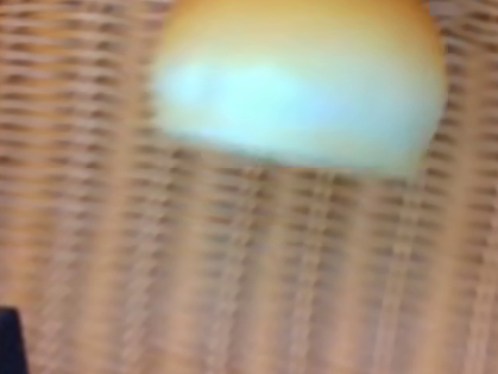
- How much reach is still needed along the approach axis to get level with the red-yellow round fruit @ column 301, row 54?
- ~4.9 centimeters
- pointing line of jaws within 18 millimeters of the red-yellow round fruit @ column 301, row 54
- No
